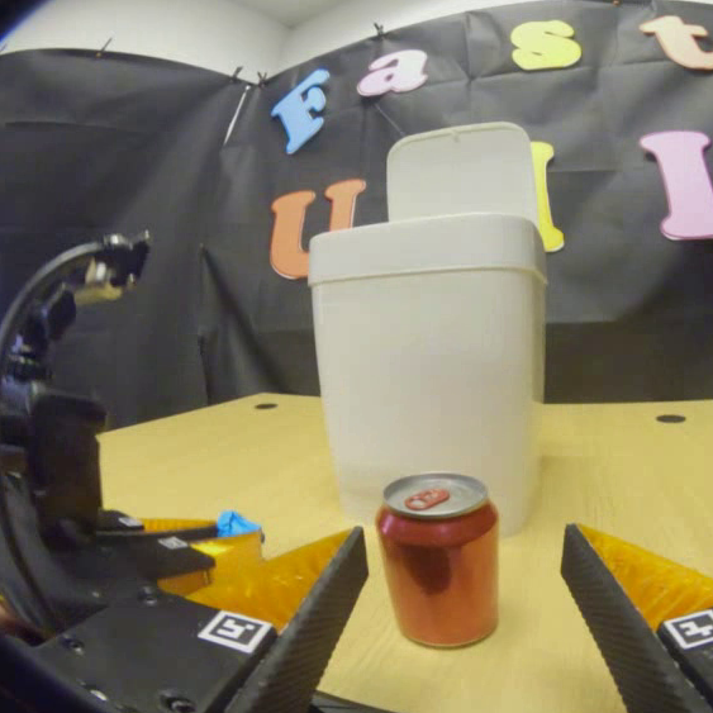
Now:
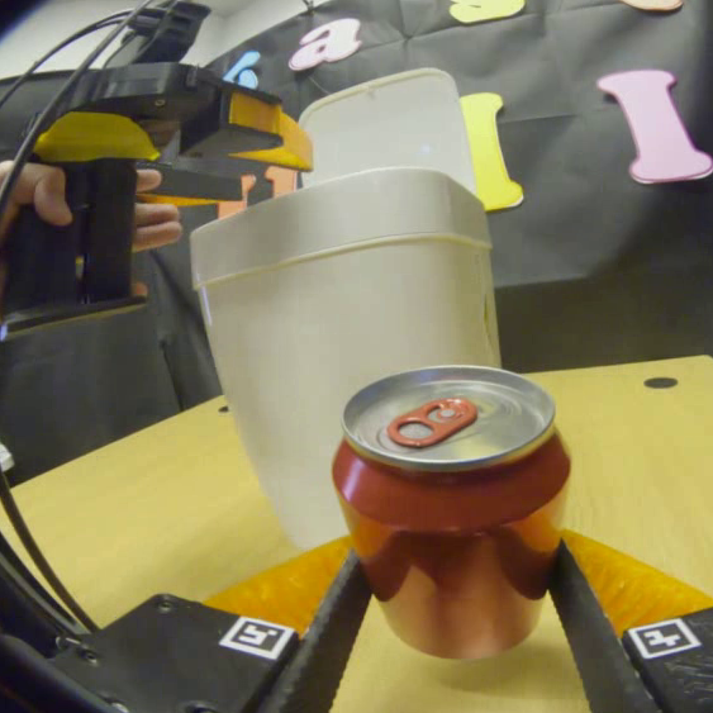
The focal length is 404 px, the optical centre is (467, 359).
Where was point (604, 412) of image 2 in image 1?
[621, 438]
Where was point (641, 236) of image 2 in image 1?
[666, 287]
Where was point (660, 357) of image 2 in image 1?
[671, 399]
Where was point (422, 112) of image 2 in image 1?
[499, 159]
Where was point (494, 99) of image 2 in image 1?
[547, 149]
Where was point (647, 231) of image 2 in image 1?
[672, 283]
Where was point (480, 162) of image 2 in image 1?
[538, 208]
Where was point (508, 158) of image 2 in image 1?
[553, 206]
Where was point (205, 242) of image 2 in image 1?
[318, 256]
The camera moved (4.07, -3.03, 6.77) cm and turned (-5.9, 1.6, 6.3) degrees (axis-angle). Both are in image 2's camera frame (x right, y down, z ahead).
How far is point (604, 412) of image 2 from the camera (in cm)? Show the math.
Match in image 1: (621, 438)
Lens distortion: too large to triangulate
Estimated depth: about 54.0 cm
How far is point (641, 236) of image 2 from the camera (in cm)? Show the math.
Match in image 1: (666, 287)
Lens distortion: too large to triangulate
Estimated depth: about 66.2 cm
